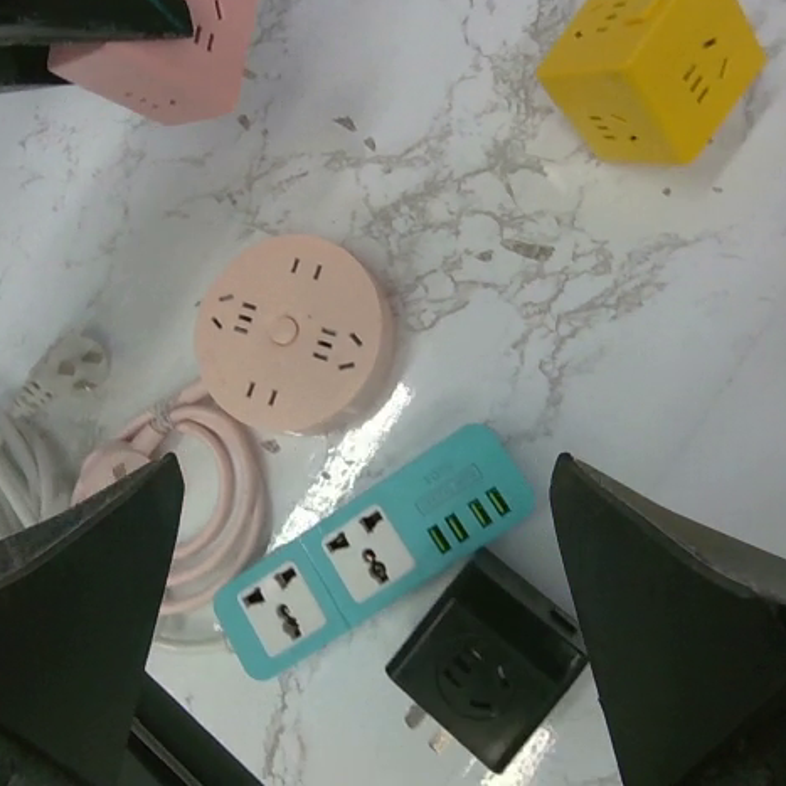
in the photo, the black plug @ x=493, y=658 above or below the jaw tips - below
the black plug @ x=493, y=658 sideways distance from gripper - right: 4.9cm
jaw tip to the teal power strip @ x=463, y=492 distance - 15.4cm
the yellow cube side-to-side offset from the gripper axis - right: 11.5cm
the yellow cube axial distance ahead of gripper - 18.1cm
